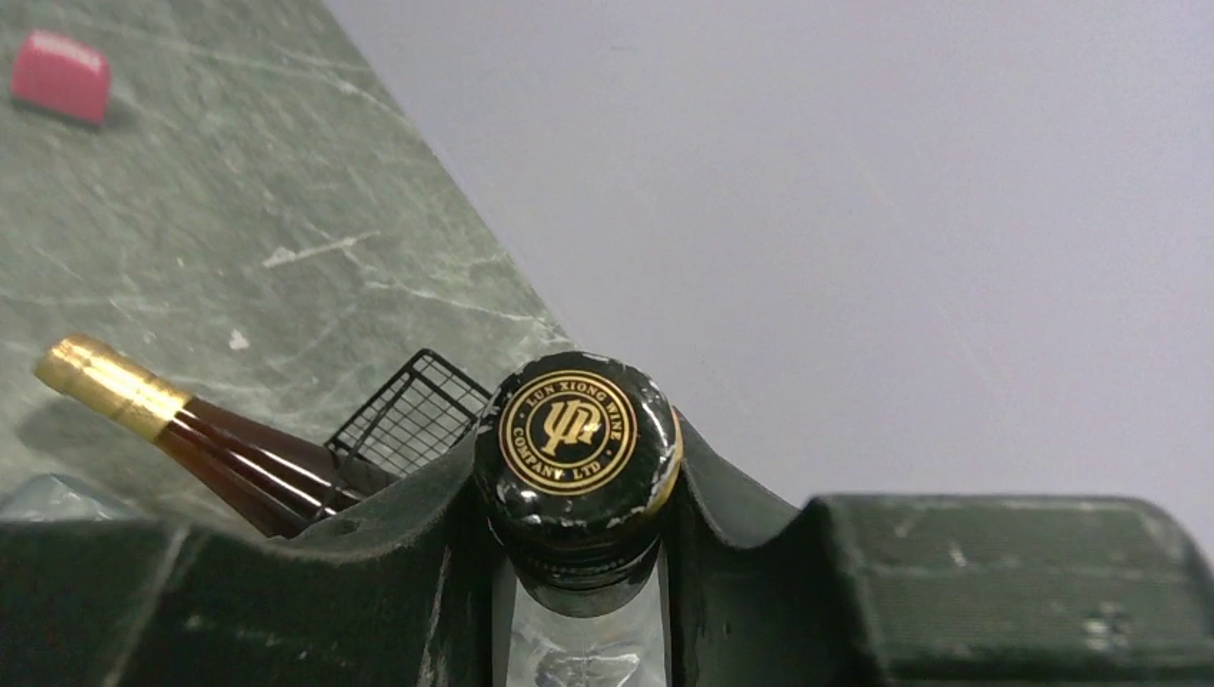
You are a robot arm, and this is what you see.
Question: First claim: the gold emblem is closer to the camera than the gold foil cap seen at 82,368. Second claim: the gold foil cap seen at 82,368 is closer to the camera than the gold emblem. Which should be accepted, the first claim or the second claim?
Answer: the first claim

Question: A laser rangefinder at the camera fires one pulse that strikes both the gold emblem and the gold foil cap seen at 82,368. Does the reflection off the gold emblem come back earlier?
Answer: yes

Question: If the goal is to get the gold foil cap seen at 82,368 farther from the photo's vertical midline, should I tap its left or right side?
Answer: right

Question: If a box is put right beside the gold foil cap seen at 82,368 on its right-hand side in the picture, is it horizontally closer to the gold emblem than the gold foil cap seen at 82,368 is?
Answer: yes

